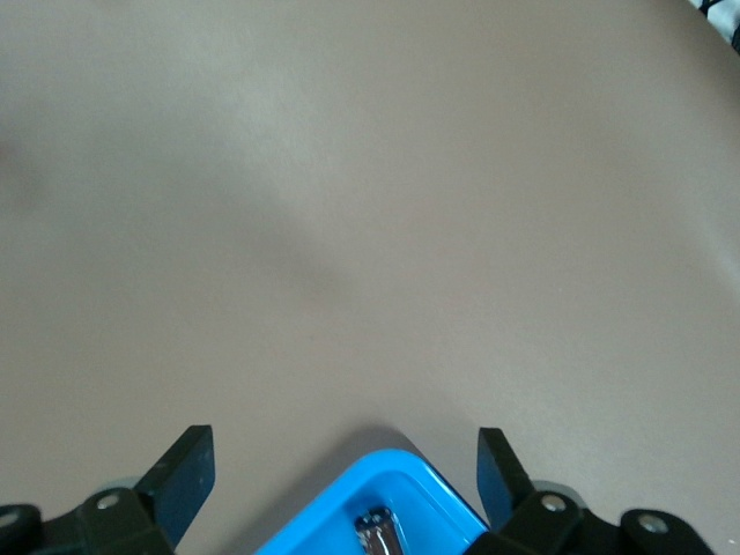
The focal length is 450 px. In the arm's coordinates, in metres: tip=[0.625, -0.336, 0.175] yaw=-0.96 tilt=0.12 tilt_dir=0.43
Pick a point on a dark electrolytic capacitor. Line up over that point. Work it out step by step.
Dark electrolytic capacitor: pixel (376, 525)
Going straight down, the gripper lands at: (356, 369)
Error right in the picture ≈ 0.013 m
Error up in the picture ≈ -0.107 m
Picture right, in the arm's axes = (cos(yaw), sin(yaw)) = (cos(-0.96), sin(-0.96)) = (0.574, -0.819)
Picture up, in the arm's axes = (-sin(yaw), cos(yaw)) = (0.819, 0.574)
Move = error right * picture right + error up * picture up = 0.013 * (0.574, -0.819) + (-0.107) * (0.819, 0.574) = (-0.080, -0.072) m
Goal = tip + move = (0.625, -0.336) + (-0.080, -0.072) = (0.545, -0.408) m
Length of the move = sqrt((-0.080)^2 + (-0.072)^2) = 0.108 m
Lined up before the move (within 0.02 m)? 0.108 >= 0.02, so no
